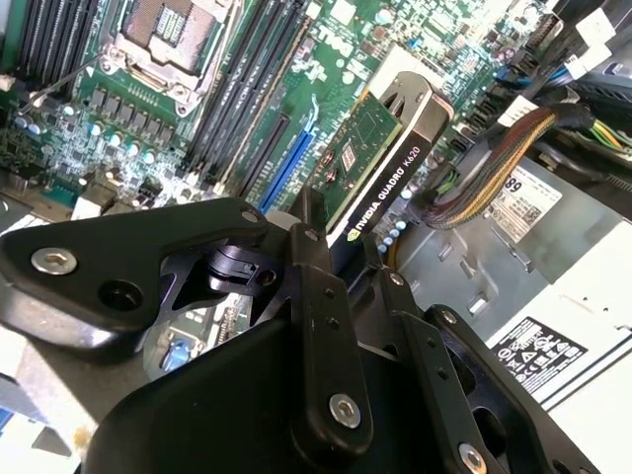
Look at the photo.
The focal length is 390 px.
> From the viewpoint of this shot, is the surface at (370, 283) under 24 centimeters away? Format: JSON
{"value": true}
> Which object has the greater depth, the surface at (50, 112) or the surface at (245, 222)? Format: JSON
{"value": "surface at (50, 112)"}
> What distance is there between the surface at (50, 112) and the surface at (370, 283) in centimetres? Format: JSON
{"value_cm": 28.6}
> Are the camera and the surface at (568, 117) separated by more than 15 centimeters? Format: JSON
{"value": true}
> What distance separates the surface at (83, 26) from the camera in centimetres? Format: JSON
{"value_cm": 25.8}
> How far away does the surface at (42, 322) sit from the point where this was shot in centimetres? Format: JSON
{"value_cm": 6.0}
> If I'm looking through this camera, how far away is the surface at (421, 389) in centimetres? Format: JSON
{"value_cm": 7.7}
